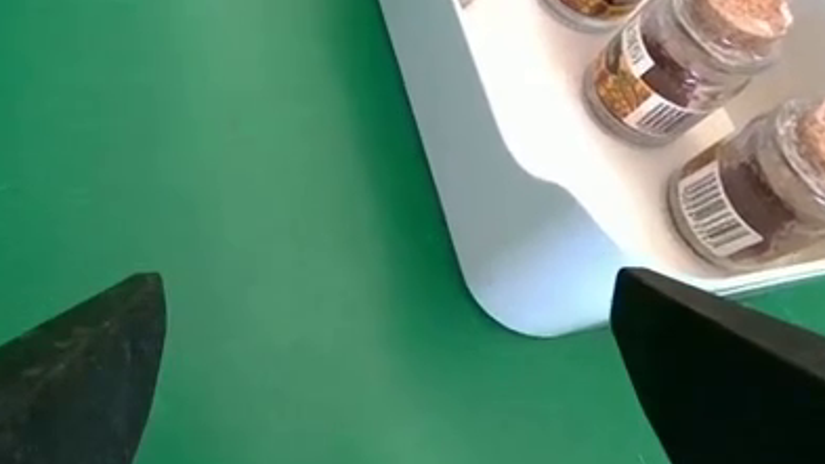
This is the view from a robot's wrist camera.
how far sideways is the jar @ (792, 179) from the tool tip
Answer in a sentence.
Relative to the jaws, the side-to-side position of the jar @ (792, 179) is 122mm right.
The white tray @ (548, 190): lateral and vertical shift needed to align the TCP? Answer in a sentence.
In the plane perpendicular to the gripper's axis, the tool must move to align with the white tray by 41mm right and 2mm up.
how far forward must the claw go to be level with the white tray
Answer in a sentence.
Along the gripper's pointing direction, the white tray lies ahead of the fingertips by 50mm.
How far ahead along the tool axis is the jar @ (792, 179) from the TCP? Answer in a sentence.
The remaining forward travel before the fingers are even with the jar @ (792, 179) is 85mm.
